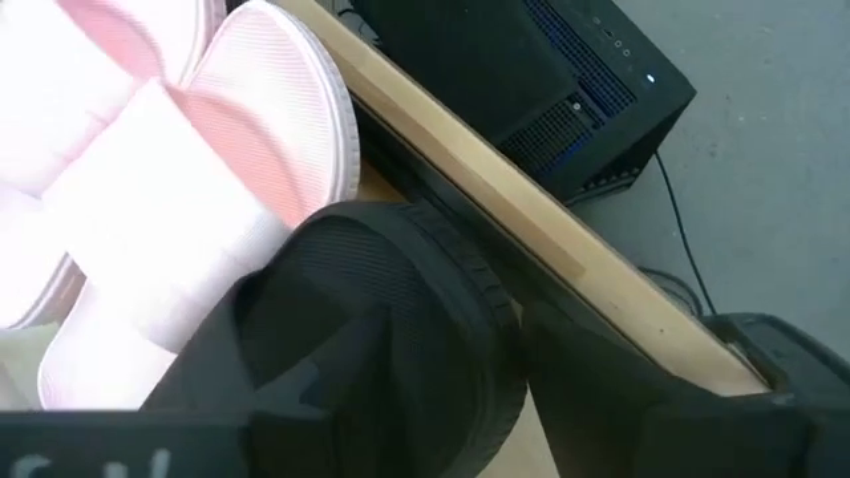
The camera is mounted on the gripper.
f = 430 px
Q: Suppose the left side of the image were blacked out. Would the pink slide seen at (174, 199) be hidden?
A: yes
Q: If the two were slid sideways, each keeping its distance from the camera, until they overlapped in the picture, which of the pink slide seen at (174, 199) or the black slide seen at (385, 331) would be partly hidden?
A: the pink slide
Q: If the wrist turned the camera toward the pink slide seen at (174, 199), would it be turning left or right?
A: left
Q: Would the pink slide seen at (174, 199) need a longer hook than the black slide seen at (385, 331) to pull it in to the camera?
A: yes
